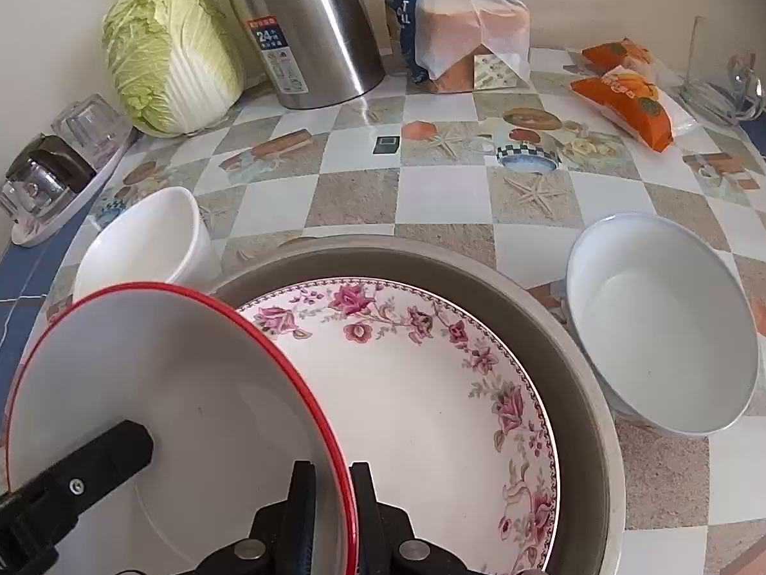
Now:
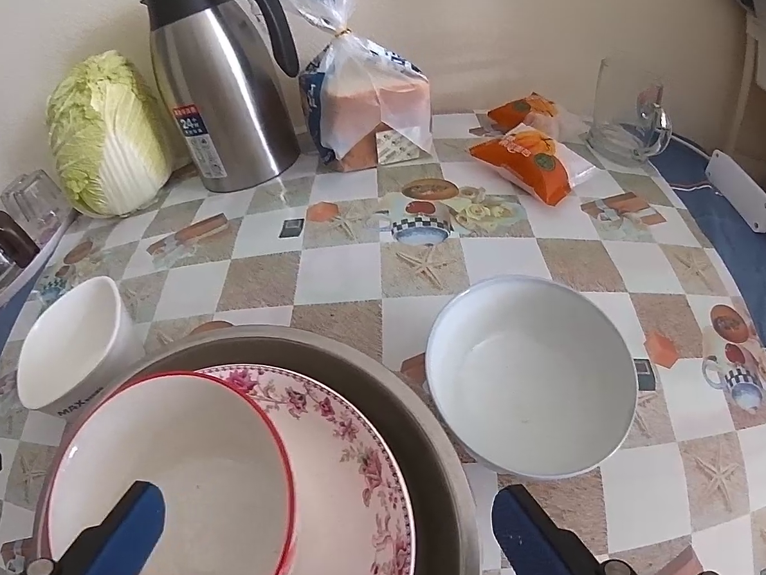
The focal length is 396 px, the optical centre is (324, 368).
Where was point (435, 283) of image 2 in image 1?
[548, 214]
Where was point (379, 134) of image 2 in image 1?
[478, 57]
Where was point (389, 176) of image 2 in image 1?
[485, 103]
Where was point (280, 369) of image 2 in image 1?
[404, 285]
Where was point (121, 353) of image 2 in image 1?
[199, 267]
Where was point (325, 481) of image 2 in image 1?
[447, 419]
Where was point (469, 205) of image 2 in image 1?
[574, 139]
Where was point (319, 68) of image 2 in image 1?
out of view
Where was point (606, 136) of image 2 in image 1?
[699, 93]
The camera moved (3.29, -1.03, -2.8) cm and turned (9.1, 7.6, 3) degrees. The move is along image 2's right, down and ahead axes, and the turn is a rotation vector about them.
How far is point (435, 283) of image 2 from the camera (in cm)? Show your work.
Match in image 1: (548, 214)
Lens distortion: too large to triangulate
Estimated depth ≈ 28.2 cm
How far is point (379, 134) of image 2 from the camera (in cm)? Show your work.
Match in image 1: (478, 57)
Lens distortion: too large to triangulate
Estimated depth ≈ 33.5 cm
